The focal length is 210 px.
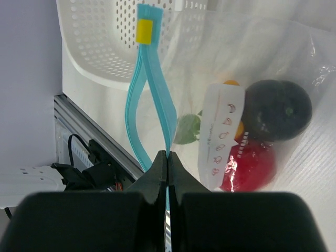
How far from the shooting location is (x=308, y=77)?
0.205m

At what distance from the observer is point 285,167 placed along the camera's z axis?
0.795ft

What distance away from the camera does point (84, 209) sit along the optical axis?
1.28 inches

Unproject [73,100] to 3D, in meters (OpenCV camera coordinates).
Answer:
(-0.258, -0.074, 0.547)

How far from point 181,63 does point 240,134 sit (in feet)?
0.458

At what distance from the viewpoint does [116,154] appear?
1.567ft

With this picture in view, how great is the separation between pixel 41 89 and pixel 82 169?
261 mm

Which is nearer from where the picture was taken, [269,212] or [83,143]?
[269,212]

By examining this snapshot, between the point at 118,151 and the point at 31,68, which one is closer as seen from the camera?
the point at 118,151

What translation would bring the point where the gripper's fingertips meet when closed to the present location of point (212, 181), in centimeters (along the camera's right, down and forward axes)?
(4.9, 3.9, 7.8)

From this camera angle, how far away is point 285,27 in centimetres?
20.5

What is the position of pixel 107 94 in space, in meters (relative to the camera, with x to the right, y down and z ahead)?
(-0.134, -0.072, 0.438)

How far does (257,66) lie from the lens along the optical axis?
0.767ft

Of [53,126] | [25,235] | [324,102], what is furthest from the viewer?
[53,126]

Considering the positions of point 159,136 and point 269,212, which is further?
point 159,136

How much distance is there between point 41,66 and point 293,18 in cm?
58.6

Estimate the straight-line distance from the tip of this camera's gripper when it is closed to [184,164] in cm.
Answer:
19.2

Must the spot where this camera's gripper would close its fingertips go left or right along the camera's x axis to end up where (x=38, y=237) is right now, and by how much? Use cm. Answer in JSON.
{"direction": "left", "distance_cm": 1.8}

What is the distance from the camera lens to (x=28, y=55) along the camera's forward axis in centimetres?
51.1

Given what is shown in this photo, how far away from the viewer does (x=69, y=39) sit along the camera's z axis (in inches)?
12.89

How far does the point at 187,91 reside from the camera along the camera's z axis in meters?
0.305

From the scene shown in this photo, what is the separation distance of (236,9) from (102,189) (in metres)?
0.425

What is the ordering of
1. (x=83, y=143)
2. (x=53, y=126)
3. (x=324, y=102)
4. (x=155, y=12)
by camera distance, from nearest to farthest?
1. (x=155, y=12)
2. (x=324, y=102)
3. (x=83, y=143)
4. (x=53, y=126)

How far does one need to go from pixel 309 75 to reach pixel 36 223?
245 mm

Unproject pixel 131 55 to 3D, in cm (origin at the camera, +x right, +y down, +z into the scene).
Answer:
(-6.6, -12.5, 35.2)

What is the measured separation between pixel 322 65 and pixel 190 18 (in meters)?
0.158

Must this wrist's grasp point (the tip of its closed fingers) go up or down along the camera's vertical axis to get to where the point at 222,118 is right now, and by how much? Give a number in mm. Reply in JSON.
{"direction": "up", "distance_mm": 30}
